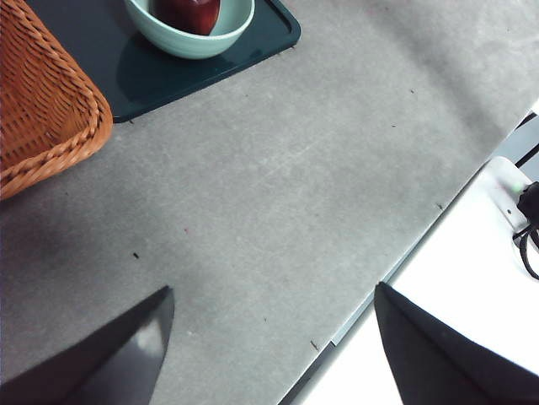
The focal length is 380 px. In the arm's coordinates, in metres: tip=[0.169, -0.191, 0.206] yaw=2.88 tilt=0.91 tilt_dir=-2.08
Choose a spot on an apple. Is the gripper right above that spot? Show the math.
Apple: at (189, 16)
Where the gripper would land: (200, 367)
Error right in the image ≈ -0.046 m
Error up in the image ≈ 0.281 m
Image right, in the arm's axes = (cos(yaw), sin(yaw)) = (cos(2.88), sin(2.88)) = (-0.966, 0.259)
Image up, in the arm's axes = (-sin(yaw), cos(yaw)) = (-0.259, -0.966)
Move = error right * image right + error up * image up = -0.046 * (-0.966, 0.259) + 0.281 * (-0.259, -0.966) = (-0.028, -0.283) m
Target = tip + move = (0.169, -0.191) + (-0.028, -0.283) = (0.141, -0.474) m
Distance to move = sqrt((-0.028)^2 + (-0.283)^2) = 0.284 m
Lined up (within 0.02 m)? 0.284 >= 0.02, so no
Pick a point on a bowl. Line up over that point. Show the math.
Bowl: at (237, 13)
Where the gripper would land: (200, 367)
Error right in the image ≈ -0.003 m
Error up in the image ≈ 0.318 m
Image right, in the arm's axes = (cos(yaw), sin(yaw)) = (cos(2.88), sin(2.88)) = (-0.966, 0.259)
Image up, in the arm's axes = (-sin(yaw), cos(yaw)) = (-0.259, -0.966)
Move = error right * image right + error up * image up = -0.003 * (-0.966, 0.259) + 0.318 * (-0.259, -0.966) = (-0.079, -0.308) m
Target = tip + move = (0.169, -0.191) + (-0.079, -0.308) = (0.090, -0.499) m
Distance to move = sqrt((-0.079)^2 + (-0.308)^2) = 0.318 m
Lined up before moving (within 0.02 m)? 0.318 >= 0.02, so no
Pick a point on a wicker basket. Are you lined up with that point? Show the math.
Wicker basket: at (55, 113)
Where the gripper would land: (200, 367)
Error right in the image ≈ -0.131 m
Error up in the image ≈ 0.167 m
Image right, in the arm's axes = (cos(yaw), sin(yaw)) = (cos(2.88), sin(2.88)) = (-0.966, 0.259)
Image up, in the arm's axes = (-sin(yaw), cos(yaw)) = (-0.259, -0.966)
Move = error right * image right + error up * image up = -0.131 * (-0.966, 0.259) + 0.167 * (-0.259, -0.966) = (0.083, -0.195) m
Target = tip + move = (0.169, -0.191) + (0.083, -0.195) = (0.252, -0.386) m
Distance to move = sqrt(0.083^2 + (-0.195)^2) = 0.212 m
Lined up (within 0.02 m)? 0.212 >= 0.02, so no
